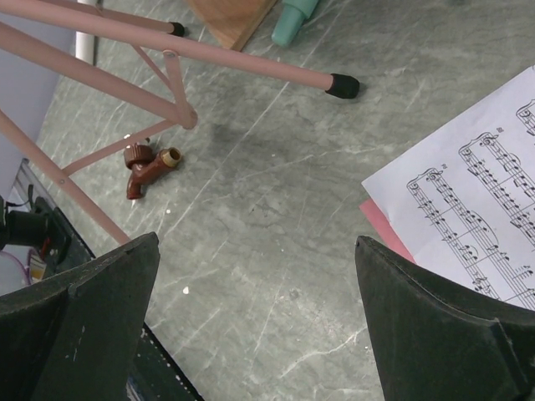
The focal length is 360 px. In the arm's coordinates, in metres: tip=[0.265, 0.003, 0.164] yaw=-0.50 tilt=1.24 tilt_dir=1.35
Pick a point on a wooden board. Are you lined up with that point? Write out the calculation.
Wooden board: at (233, 17)
Spot straight below the gripper: (395, 267)
Gap right in the picture ≈ -0.161 m
Gap up in the picture ≈ 0.303 m
Picture right, in the arm's axes = (cos(yaw), sin(yaw)) = (cos(-0.50), sin(-0.50)) = (0.878, -0.479)
Picture up, in the arm's axes = (-sin(yaw), cos(yaw)) = (0.479, 0.878)
Move = gap right × picture right + gap up × picture up = -0.161 × (0.878, -0.479) + 0.303 × (0.479, 0.878) = (0.004, 0.343) m
New position = tip + move = (0.265, 0.003) + (0.004, 0.343) = (0.269, 0.346) m
Distance to move = √(0.004² + 0.343²) = 0.343 m
Lined up (within 0.02 m)? 0.343 ≥ 0.02, so no
